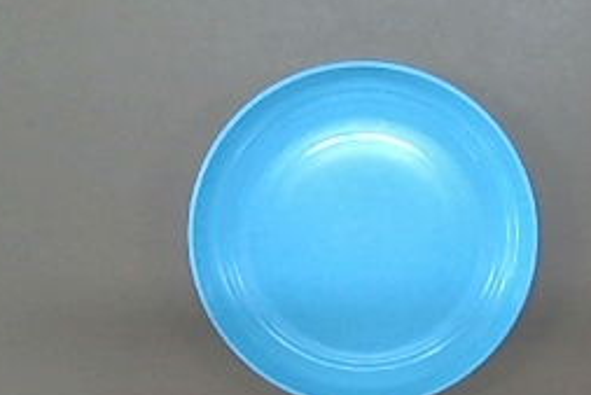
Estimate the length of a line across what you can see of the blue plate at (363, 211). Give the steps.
True size: about 19.6 cm
Opposite edges: (190, 236), (536, 236)
Size in the image = 536 - 190 = 346 px
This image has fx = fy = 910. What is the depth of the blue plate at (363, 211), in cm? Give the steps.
Depth = focal length * true size / size in the image = 910 * 19.6 / 346 = 51.5 cm
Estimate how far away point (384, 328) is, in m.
0.54
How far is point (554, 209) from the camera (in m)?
0.53
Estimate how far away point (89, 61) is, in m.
0.51
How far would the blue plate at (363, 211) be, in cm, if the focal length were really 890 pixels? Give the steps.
Depth = focal length * true size / size in the image = 890 * 19.6 / 346 = 50.4 cm
